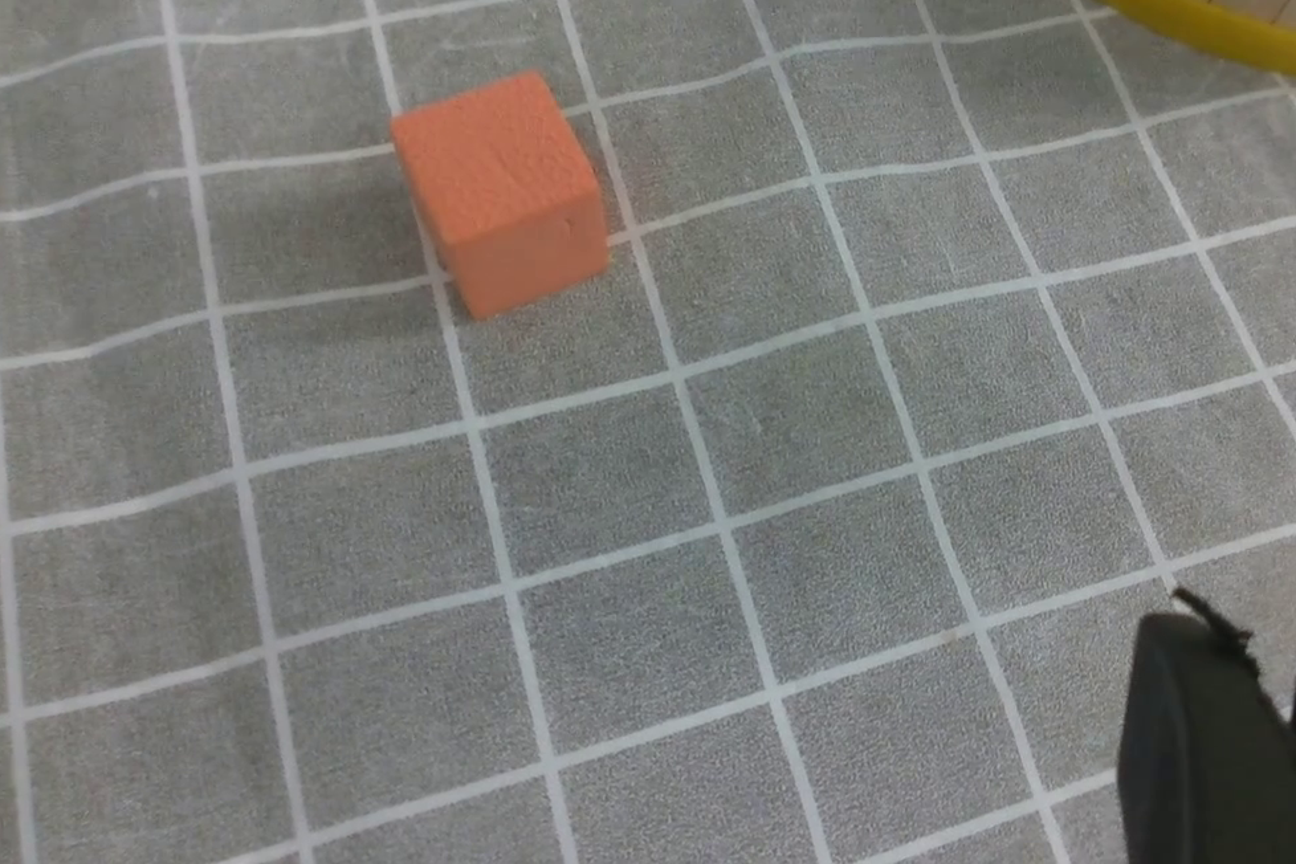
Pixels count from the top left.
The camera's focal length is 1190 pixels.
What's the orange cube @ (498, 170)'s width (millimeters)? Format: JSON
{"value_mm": 37}
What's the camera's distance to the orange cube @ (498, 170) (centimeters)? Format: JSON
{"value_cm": 26.0}
